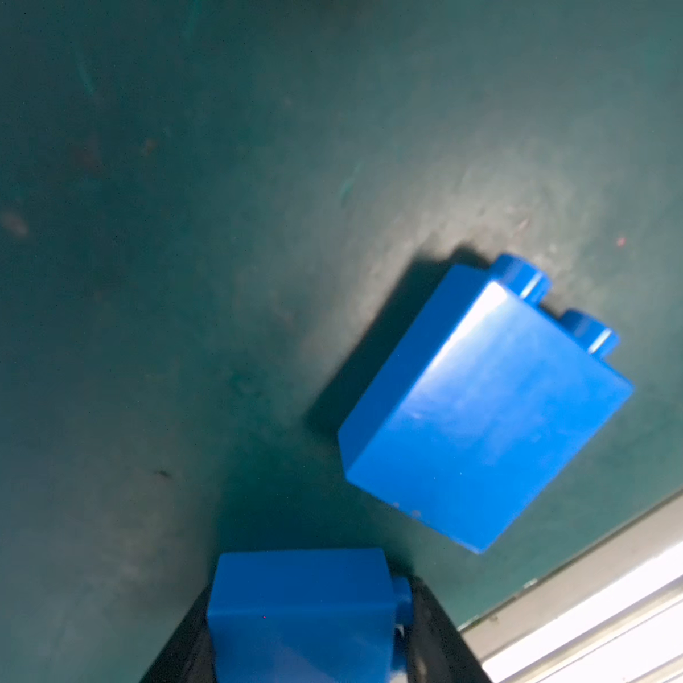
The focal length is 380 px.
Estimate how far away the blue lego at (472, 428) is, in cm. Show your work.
Actual size ~ 4.1 cm
Edges: (412, 516), (550, 316)
Size in pixels = sqrt((550 - 412)**2 + (516 - 316)**2) = 243 px
Depth = focal length * actual size / size in pixels = 380 * 4.1 / 243 = 6.4 cm
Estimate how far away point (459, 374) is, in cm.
6.3
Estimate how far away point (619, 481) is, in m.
0.091
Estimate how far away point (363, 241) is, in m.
0.069
